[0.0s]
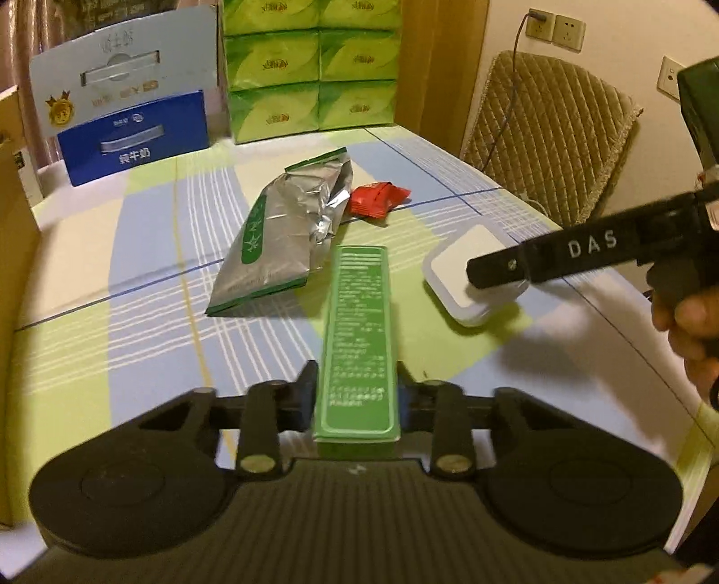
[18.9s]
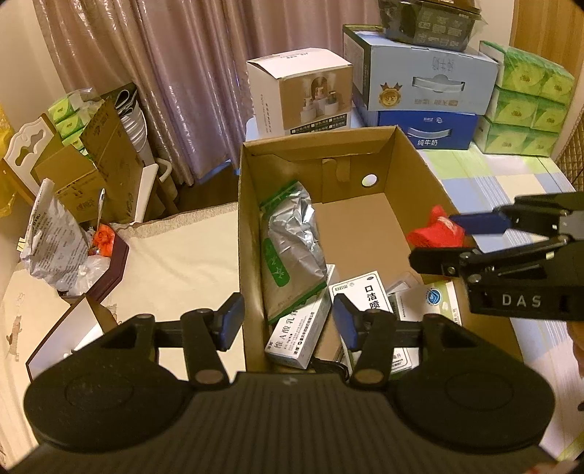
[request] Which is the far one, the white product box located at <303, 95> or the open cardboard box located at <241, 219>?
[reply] white product box
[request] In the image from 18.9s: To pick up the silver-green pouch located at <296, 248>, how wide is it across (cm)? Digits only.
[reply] 7.2
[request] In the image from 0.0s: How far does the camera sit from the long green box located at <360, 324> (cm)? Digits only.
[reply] 14.2
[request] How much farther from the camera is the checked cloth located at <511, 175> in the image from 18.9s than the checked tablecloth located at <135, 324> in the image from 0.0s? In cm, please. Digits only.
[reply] 23.6
